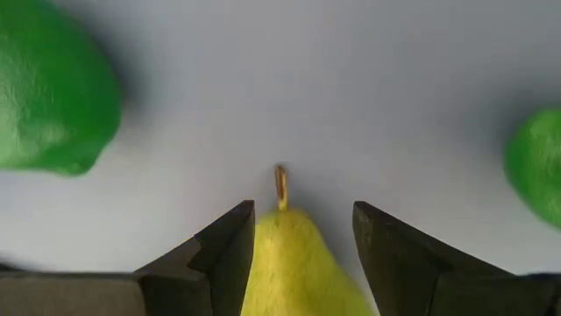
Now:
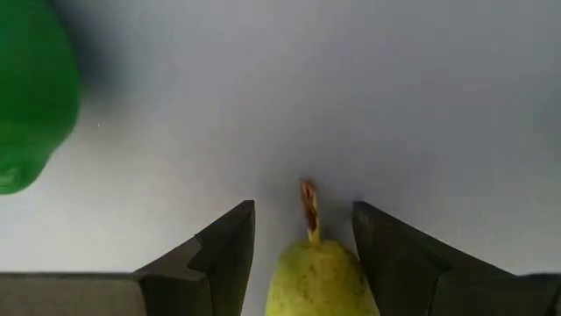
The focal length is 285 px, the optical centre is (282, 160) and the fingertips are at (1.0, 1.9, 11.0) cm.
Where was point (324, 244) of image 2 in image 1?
[291, 210]
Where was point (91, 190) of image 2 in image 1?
[115, 180]
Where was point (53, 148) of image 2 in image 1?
[102, 147]
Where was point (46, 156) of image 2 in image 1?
[96, 153]
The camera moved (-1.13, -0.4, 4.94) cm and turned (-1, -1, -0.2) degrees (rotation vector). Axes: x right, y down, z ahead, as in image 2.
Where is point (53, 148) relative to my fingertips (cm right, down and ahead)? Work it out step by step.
In image 1: (102, 147)
Lens distortion: small
Without the rotation = (102, 147) rotated by (1, 1, 0.2) degrees = (109, 142)
Shift in x = 109 - 53 = 56 px
Pixels from centre = 109 - 282 = -173 px
Depth = (focal length * move right - pixels from centre * move ahead) / shift = (285 * (-1.13) - (-173) * 4.94) / 56 = (-322.05 - (-854.62)) / 56 = 532.57 / 56 = 9.5 cm
Right of the camera ~ -7.8 cm
Down from the camera ~ -0.4 cm
From the fingertips = (right, down, depth) - fingertips = (-7.8, -0.4, 9.5) - (1.0, 1.9, 11.0) = (-8.8, -2.3, -1.5) cm
Between the fingers? no
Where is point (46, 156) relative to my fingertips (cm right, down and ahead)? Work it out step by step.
In image 1: (96, 153)
Lens distortion: small
Without the rotation = (96, 153) rotated by (1, 1, 0.2) degrees = (103, 147)
Shift in x = 103 - 46 = 57 px
Pixels from centre = 103 - 282 = -179 px
Depth = (focal length * move right - pixels from centre * move ahead) / shift = (285 * (-1.13) - (-179) * 4.94) / 57 = (-322.05 - (-884.26)) / 57 = 562.21 / 57 = 9.9 cm
Right of the camera = (x - centre x) * depth / focal length = (46 - 282) * 9.9 / 285 = -8.2 cm
Down from the camera = (y - centre y) * depth / focal length = (156 - 160) * 9.9 / 285 = -0.1 cm
From the fingertips = (right, down, depth) - fingertips = (-8.2, -0.1, 9.9) - (1.0, 1.9, 11.0) = (-9.2, -2.0, -1.1) cm
Between the fingers? no
